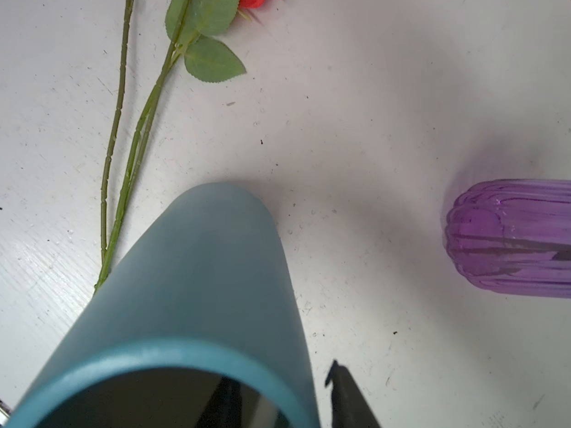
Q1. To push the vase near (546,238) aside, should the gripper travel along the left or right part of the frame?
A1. right

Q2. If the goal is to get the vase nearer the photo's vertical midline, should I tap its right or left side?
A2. right

